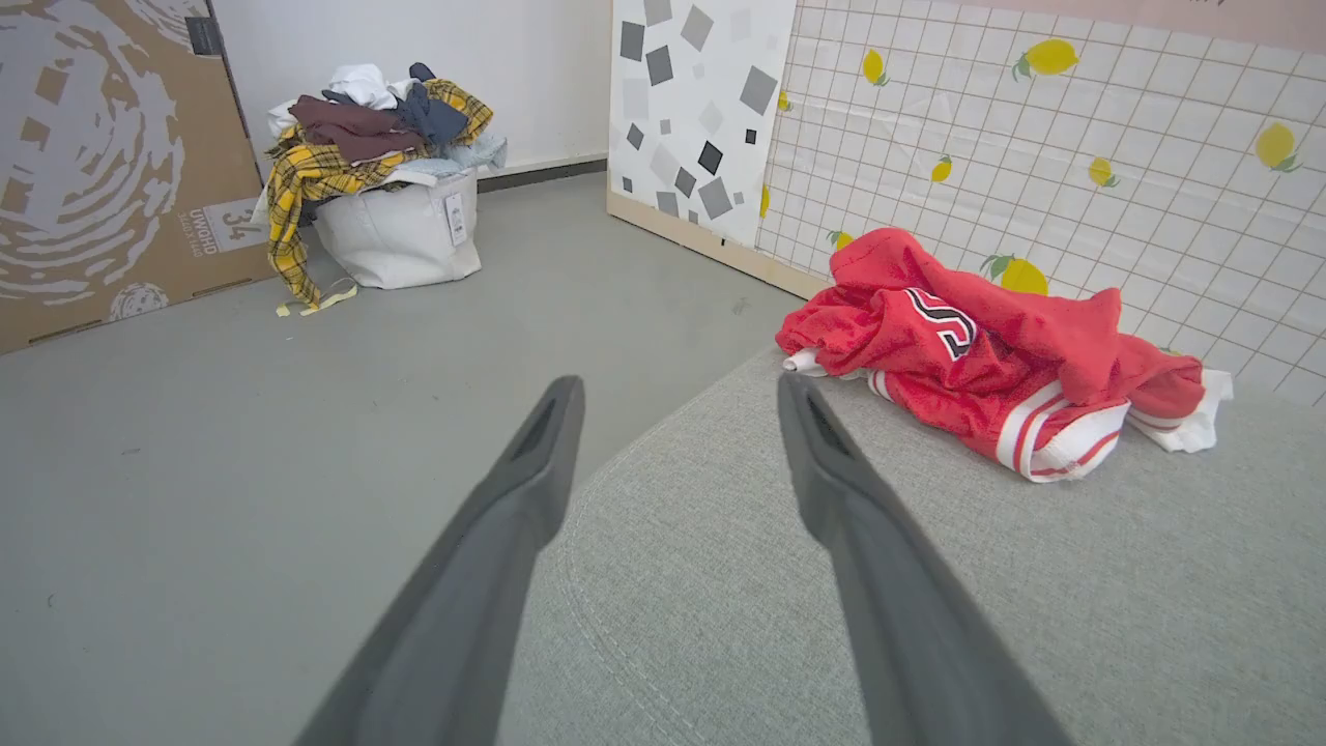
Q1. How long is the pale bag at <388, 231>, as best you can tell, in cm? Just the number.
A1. 33.9

